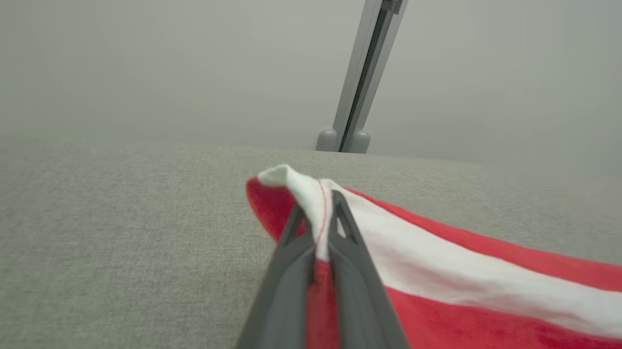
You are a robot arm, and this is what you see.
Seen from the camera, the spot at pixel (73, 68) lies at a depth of 44.9cm.
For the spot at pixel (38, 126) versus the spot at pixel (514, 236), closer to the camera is the spot at pixel (514, 236).
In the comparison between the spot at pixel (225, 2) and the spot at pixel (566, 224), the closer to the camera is the spot at pixel (566, 224).
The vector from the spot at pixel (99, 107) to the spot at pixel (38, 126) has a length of 10.8cm.
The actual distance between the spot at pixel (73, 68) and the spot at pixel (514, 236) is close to 60.7cm.
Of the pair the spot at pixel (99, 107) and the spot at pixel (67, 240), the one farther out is the spot at pixel (99, 107).
